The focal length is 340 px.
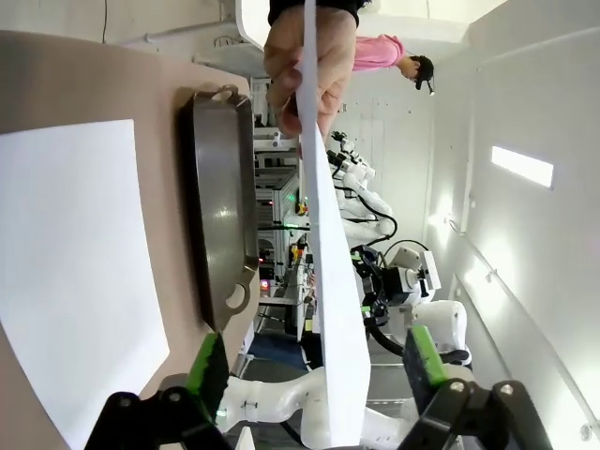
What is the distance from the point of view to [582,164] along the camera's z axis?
156.2 cm

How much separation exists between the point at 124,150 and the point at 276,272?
82.41 inches

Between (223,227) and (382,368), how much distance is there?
3.801 meters

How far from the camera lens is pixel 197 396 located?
3.73 inches

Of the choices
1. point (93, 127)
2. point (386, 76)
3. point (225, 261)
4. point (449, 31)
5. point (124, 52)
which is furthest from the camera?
point (386, 76)

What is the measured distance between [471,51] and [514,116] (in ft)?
4.121

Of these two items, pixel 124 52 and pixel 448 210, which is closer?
pixel 124 52

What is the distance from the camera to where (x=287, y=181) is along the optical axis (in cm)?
232.6

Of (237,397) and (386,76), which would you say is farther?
(386,76)

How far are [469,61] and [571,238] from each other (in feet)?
8.187

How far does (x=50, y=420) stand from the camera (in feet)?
0.630

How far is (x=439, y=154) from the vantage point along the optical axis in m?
4.580

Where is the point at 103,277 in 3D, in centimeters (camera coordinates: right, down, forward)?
(-18.7, 4.7, 28.9)

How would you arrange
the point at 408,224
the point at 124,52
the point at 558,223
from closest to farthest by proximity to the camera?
the point at 124,52 < the point at 558,223 < the point at 408,224

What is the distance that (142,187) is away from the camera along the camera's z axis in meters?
0.357

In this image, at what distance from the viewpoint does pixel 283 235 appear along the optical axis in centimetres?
225.0

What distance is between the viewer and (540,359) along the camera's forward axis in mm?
1911

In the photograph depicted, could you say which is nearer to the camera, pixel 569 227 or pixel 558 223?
pixel 569 227

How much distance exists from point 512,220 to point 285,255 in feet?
6.510

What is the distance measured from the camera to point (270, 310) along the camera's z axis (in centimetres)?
326.8

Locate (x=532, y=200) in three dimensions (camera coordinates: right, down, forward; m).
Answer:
(1.847, -0.221, 2.219)

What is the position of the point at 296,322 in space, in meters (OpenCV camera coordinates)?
(-0.007, 0.715, 2.490)

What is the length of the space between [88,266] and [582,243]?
236.9 centimetres
